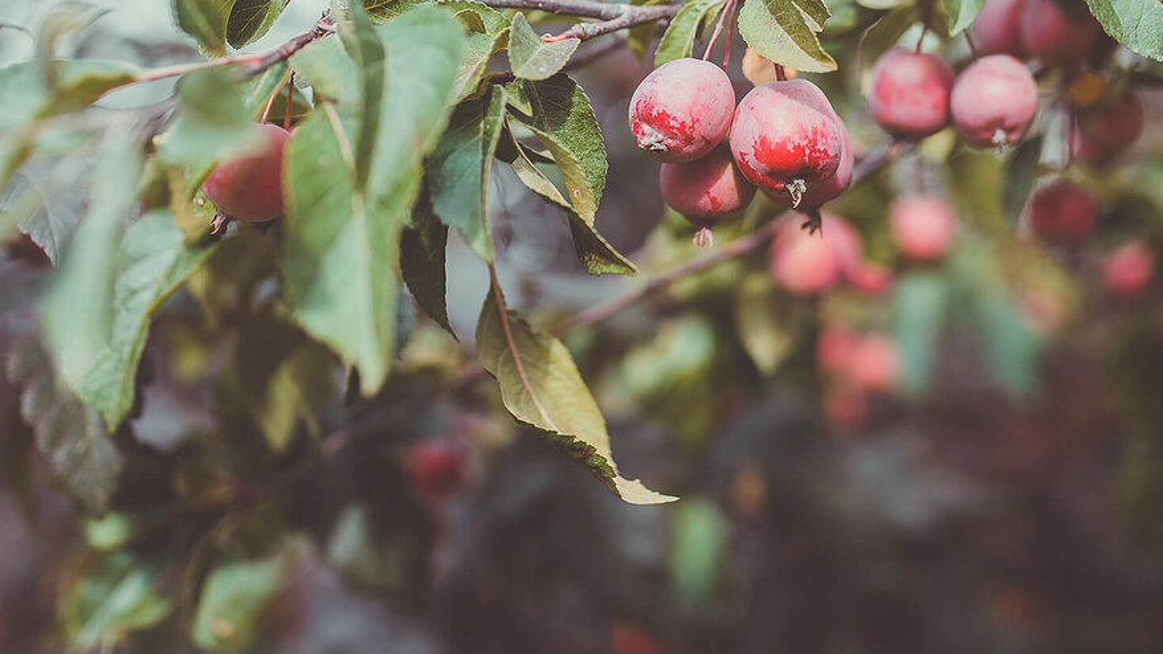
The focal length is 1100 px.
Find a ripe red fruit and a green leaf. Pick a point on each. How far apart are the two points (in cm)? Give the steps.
Ripe red fruit: at (787, 140), depth ≈ 22.8 cm
Green leaf: at (363, 175), depth ≈ 17.9 cm
Difference across the image ≈ 8.0 cm
Depth difference = 22.8 - 17.9 = 4.9 cm
Distance = √(difference across the image² + depth difference²) = √(8.0² + 4.9²) = 9.4 cm
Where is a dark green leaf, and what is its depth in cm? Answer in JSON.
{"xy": [551, 393], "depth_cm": 23.8}
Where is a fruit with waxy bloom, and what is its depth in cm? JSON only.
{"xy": [681, 110], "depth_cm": 22.7}
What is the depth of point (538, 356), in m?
0.243
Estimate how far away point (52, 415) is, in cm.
30.6
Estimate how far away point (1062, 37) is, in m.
0.286
